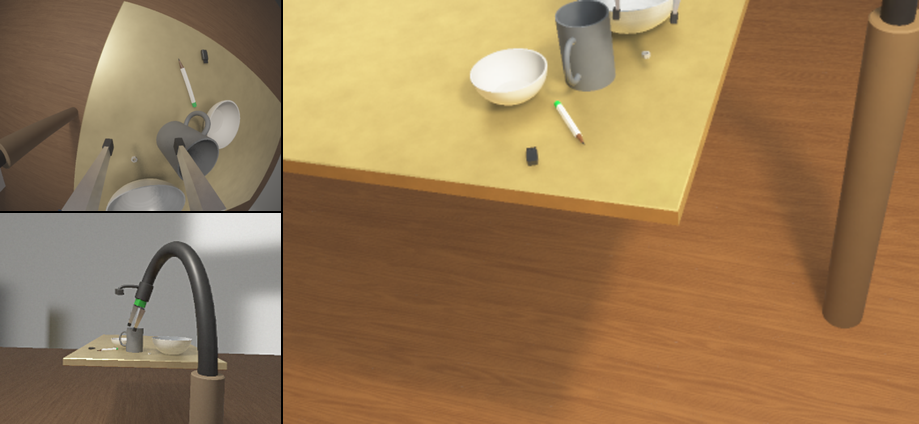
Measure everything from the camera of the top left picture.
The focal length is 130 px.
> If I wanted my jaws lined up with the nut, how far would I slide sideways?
0.02m left
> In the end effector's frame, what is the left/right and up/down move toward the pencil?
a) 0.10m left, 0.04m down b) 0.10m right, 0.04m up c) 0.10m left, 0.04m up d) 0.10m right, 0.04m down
b
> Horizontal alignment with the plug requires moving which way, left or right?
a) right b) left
a
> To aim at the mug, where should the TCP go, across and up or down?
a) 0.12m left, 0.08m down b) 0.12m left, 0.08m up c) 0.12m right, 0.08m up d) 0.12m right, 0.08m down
d
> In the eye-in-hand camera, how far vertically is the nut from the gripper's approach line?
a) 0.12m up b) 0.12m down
b
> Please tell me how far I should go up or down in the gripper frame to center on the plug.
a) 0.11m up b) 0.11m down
a
